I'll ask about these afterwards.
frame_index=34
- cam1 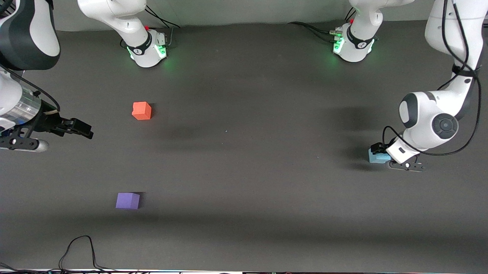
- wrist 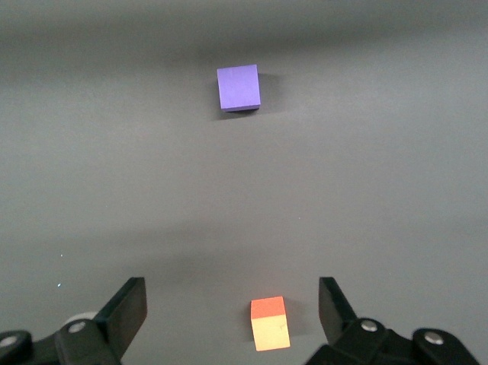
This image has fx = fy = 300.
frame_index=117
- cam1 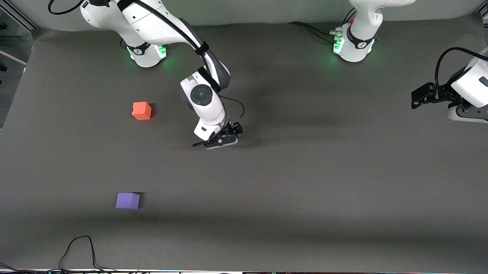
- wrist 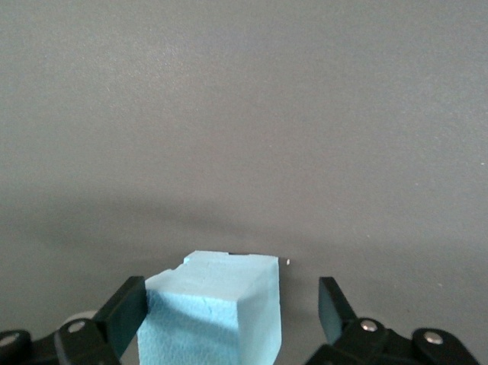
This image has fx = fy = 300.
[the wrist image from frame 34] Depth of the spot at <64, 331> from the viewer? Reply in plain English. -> Approximately 10.4 cm.
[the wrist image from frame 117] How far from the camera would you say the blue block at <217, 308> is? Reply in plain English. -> About 14.0 cm.
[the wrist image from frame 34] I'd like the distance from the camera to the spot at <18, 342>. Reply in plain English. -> I'd estimate 9.9 cm.
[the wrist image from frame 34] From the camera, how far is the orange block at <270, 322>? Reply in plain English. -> Maybe 51.4 cm.
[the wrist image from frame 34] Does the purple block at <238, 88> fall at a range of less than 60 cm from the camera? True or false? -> true
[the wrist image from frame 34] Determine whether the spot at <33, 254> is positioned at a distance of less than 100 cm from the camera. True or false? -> true
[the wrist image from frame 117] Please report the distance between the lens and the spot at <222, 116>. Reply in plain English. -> About 19.6 cm.
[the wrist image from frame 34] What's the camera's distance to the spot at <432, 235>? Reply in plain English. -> The depth is 53.6 cm.
